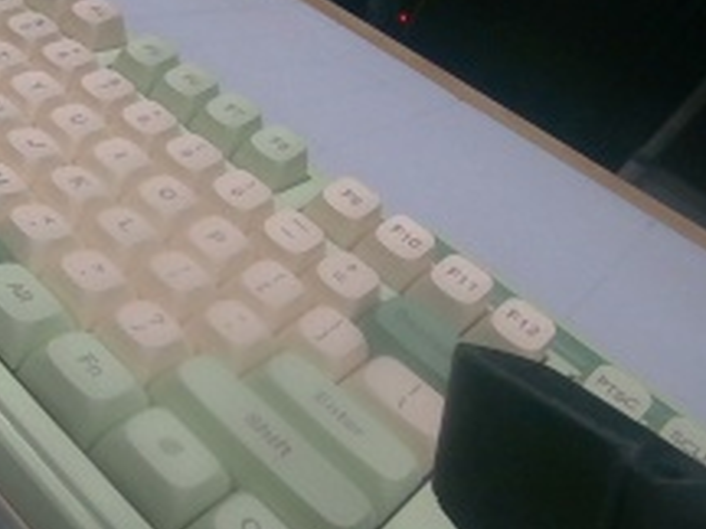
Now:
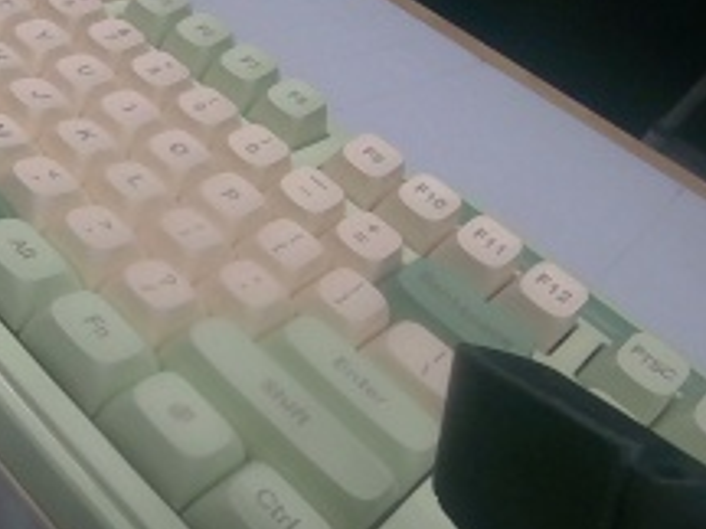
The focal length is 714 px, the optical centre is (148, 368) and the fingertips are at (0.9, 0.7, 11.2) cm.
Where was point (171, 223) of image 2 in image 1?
[160, 265]
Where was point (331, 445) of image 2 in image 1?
[312, 475]
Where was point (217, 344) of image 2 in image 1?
[203, 380]
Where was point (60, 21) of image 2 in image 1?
[54, 73]
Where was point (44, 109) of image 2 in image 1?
[39, 157]
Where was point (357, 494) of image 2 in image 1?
[337, 522]
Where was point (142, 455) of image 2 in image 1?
[133, 487]
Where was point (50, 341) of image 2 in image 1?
[46, 379]
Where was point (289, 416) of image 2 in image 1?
[271, 448]
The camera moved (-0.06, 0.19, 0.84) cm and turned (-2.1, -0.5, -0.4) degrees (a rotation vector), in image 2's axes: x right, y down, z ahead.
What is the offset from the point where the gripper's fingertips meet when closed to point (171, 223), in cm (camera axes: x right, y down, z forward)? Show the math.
In image 1: (160, 265)
Lens distortion: small
With the camera's turn undone = (160, 265) rotated by (2.1, 0.5, 0.4) degrees = (167, 238)
Disparity in y = 238 − 223 = 15 px
Pixels from centre = 238 − 368 = -130 px
Depth = (focal length × move down − pixels from centre × move ahead) ÷ disparity = (714 × 0.19 − (-130) × 0.84) ÷ 15 = (135.66 − (-109.2)) ÷ 15 = 244.86 ÷ 15 = 16.3 cm
Right of the camera = (x − centre x) × depth ÷ focal length = (171 − 148) × 16.3 ÷ 714 = 0.5 cm
Down from the camera = (y − centre y) × depth ÷ focal length = (223 − 368) × 16.3 ÷ 714 = -3.3 cm
Offset = (right, down, depth) − fingertips = (0.5, -3.3, 16.3) − (0.9, 0.7, 11.2) = (-0.4, -4.0, 5.1) cm
Between the fingers? no
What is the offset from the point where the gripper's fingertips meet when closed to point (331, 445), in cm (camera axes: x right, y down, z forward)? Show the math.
In image 1: (312, 475)
Lens distortion: small
With the camera's turn undone = (312, 475) rotated by (2.1, 0.5, 0.4) degrees = (317, 450)
Disparity in x = 317 − 331 = -14 px
Pixels from centre = 317 − 148 = 169 px
Depth = (focal length × move right − pixels from centre × move ahead) ÷ disparity = (714 × (-0.06) − 169 × 0.84) ÷ (-14) = (-42.84 − 141.96) ÷ (-14) = -184.8 ÷ (-14) = 13.2 cm
Right of the camera = (x − centre x) × depth ÷ focal length = (331 − 148) × 13.2 ÷ 714 = 3.4 cm
Down from the camera = (y − centre y) × depth ÷ focal length = (445 − 368) × 13.2 ÷ 714 = 1.4 cm
Offset = (right, down, depth) − fingertips = (3.4, 1.4, 13.2) − (0.9, 0.7, 11.2) = (2.5, 0.7, 2.0) cm
Between the fingers? no
